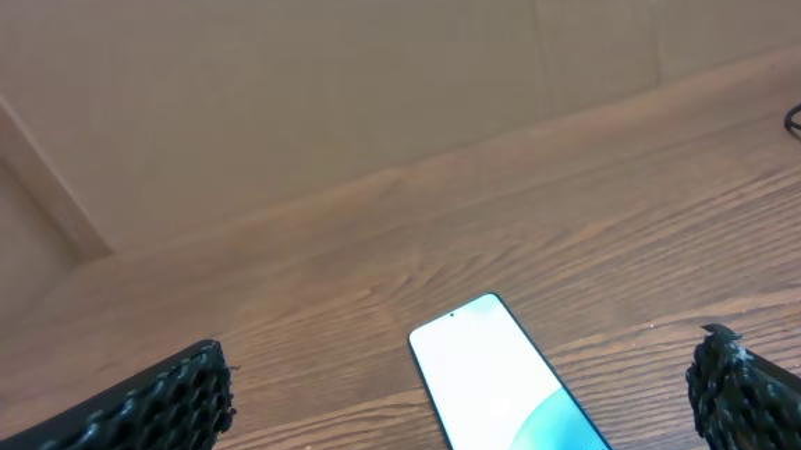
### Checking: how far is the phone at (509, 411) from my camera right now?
Roughly 25.9 centimetres.

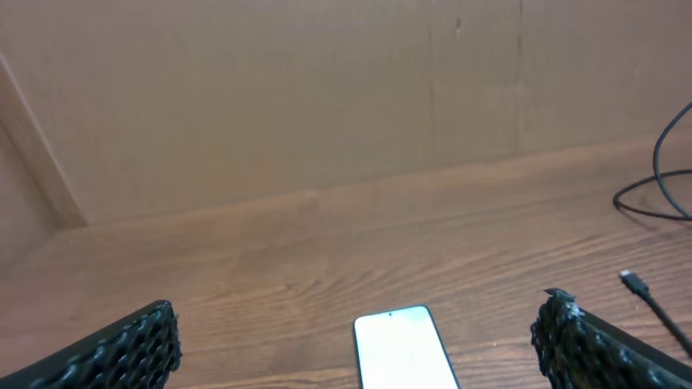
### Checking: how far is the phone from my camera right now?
Roughly 30.6 centimetres.

